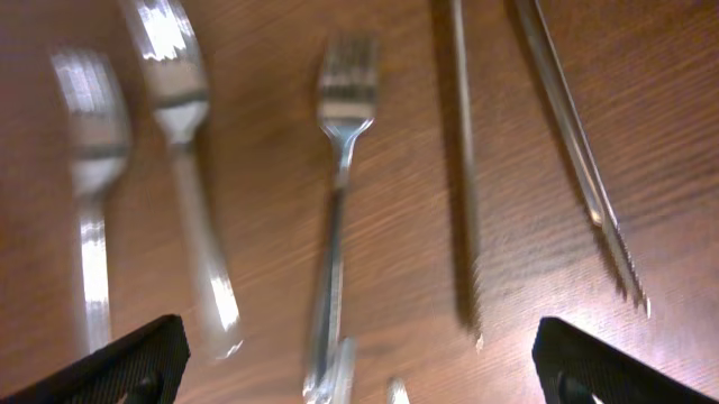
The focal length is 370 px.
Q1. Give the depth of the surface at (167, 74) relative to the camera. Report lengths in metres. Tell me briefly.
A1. Roughly 0.189 metres from the viewpoint.

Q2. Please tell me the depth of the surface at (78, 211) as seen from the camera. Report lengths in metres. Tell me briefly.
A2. Depth: 0.197 metres.

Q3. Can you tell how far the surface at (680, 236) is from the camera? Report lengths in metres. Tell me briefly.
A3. The surface at (680, 236) sits about 0.184 metres away.

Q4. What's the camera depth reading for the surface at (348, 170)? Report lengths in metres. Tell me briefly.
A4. Estimated at 0.189 metres.

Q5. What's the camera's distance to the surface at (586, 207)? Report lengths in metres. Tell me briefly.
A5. I'd say 0.185 metres.

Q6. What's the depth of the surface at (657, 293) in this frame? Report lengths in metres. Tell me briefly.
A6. 0.187 metres.

